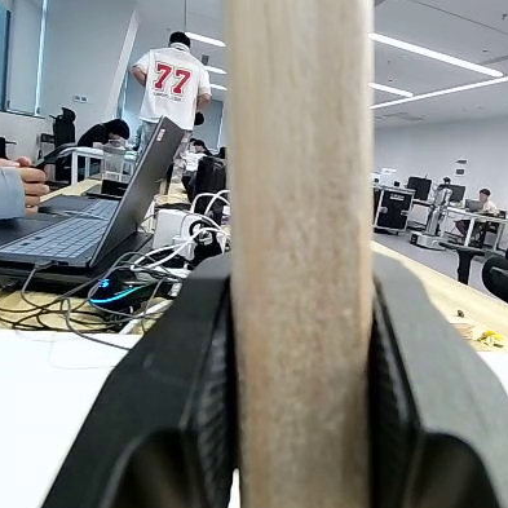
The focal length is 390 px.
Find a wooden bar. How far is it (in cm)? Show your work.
Location: (297, 5)
Endpoints: (234, 247), (369, 247)
Size in pixels = 369 - 234 = 135 px
True size ≈ 2.2 cm
Distance = focal length × true size / size in pixels = 390 × 2.2 / 135 = 6.4 cm
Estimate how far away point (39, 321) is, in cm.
39.9
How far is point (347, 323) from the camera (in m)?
0.063
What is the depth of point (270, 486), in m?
0.067
